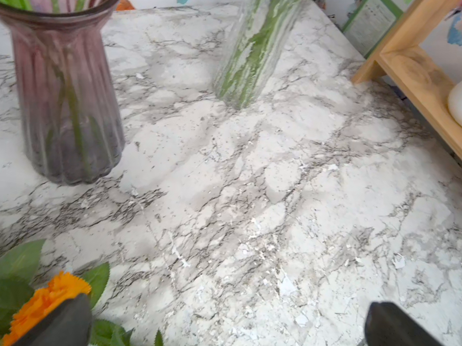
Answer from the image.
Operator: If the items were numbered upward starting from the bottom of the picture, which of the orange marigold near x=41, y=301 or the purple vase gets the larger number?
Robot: The purple vase.
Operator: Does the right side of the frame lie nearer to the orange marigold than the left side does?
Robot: No.
